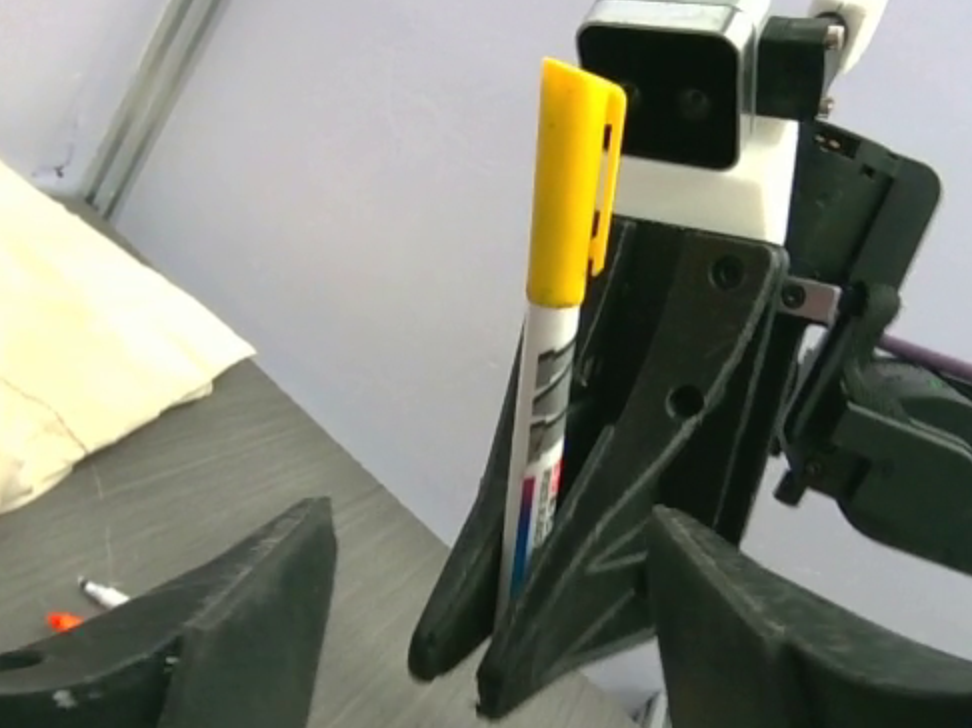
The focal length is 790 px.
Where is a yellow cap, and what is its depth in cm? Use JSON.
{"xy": [583, 107], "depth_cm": 12.8}
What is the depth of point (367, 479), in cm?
67.4
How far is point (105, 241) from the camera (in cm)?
61.9
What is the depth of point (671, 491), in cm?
20.2
